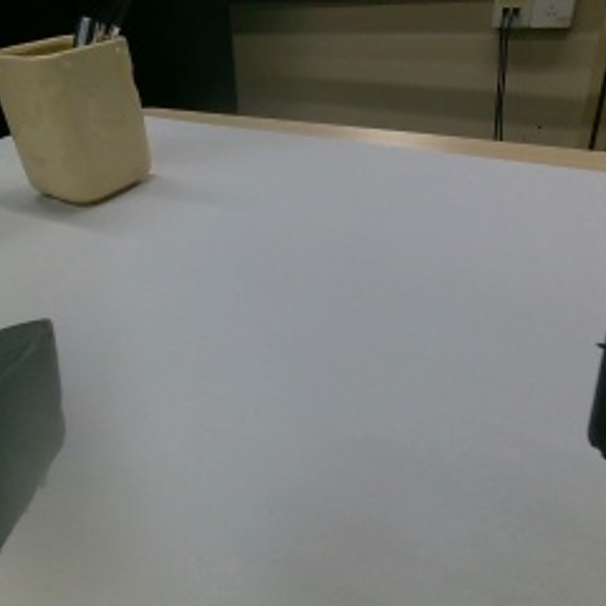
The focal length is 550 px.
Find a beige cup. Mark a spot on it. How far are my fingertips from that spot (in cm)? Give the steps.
Where the fingertips would meet: at (317, 334), depth ≈ 11.2 cm
Beige cup: at (64, 87), depth ≈ 36.8 cm
Forward = object depth − fingertip depth = 36.8 − 11.2 = 25.6 cm
Right of the fingertips ≈ -15.0 cm
Down from the fingertips ≈ -15.1 cm
Distance = √(forward² + right² + down²) = √(25.6² + (-15.0)² + (-15.1)²) = 33.3 cm
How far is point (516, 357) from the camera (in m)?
0.227
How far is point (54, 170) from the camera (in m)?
0.402
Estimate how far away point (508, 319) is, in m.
0.249
